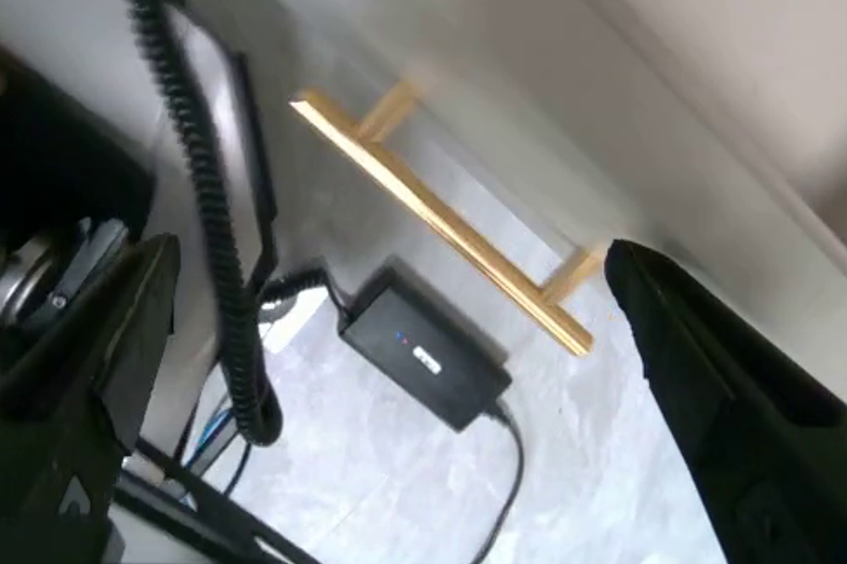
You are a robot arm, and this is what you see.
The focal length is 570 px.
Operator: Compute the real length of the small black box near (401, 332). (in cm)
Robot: 21.4 cm
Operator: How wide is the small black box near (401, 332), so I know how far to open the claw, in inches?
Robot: 3.9 in
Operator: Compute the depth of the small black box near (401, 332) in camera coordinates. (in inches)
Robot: 26.7 in
